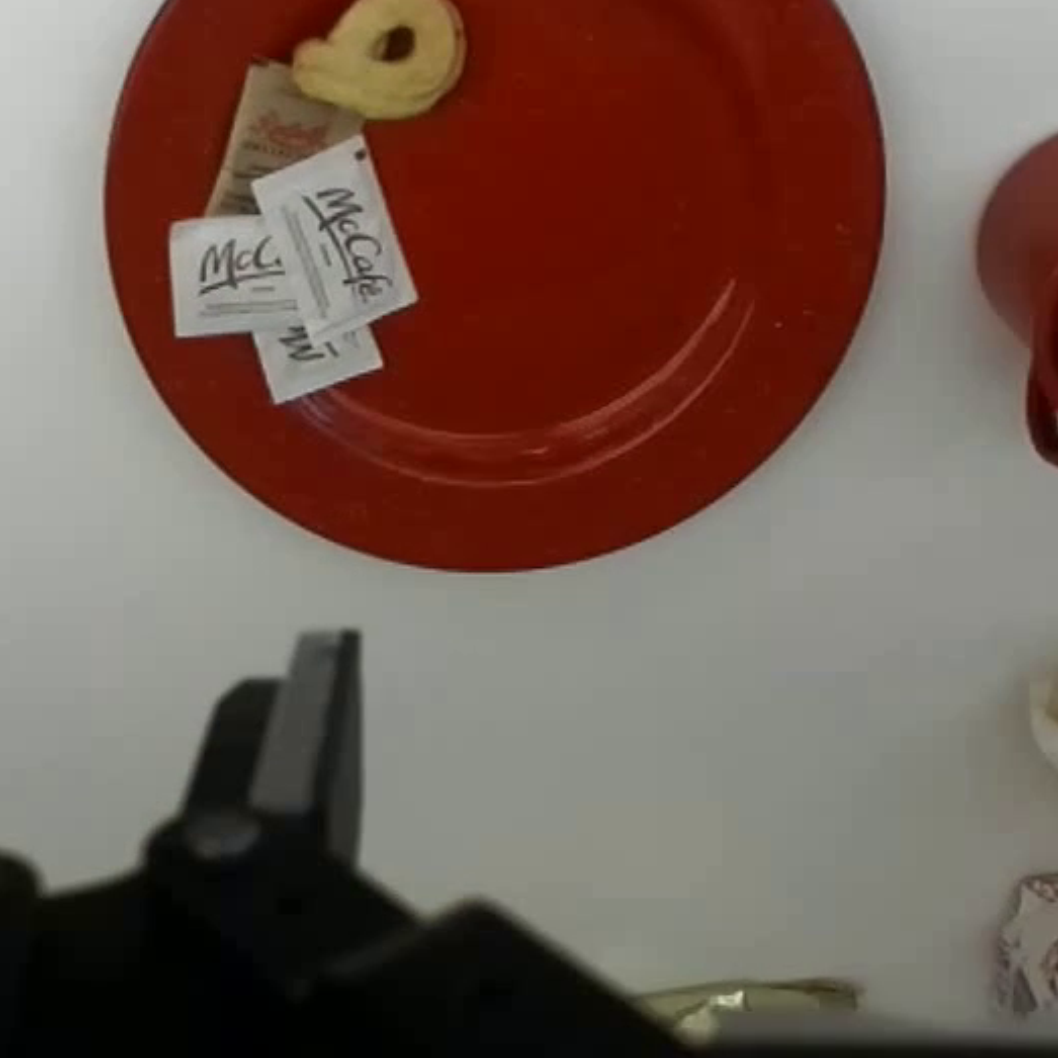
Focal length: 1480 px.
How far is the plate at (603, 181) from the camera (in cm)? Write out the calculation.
Real size ~ 26.0 cm
Edge pixels: (106, 177), (882, 212)
Size in pixels = sqrt((882 - 106)**2 + (212 - 177)**2) = 777 px
Depth = focal length * real size / size in pixels = 1480 * 26.0 / 777 = 49.5 cm
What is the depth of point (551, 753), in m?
0.648
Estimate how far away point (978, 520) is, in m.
0.590
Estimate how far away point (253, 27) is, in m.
0.474
